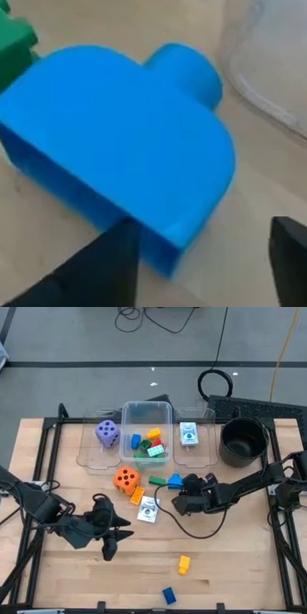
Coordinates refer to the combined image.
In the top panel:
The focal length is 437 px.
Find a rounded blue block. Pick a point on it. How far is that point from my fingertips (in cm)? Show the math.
Where the fingertips would meet: at (202, 232), depth ≈ 10.9 cm
Rounded blue block: at (119, 157), depth ≈ 11.0 cm
Forward = object depth − fingertip depth = 11.0 − 10.9 = 0.1 cm
Right of the fingertips ≈ -2.1 cm
Down from the fingertips ≈ -1.9 cm
Straight-line distance = √(forward² + right² + down²) = √(0.1² + (-2.1)² + (-1.9)²) = 2.8 cm
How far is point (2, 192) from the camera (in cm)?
13.7
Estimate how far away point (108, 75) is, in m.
0.121
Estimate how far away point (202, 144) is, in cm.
11.4
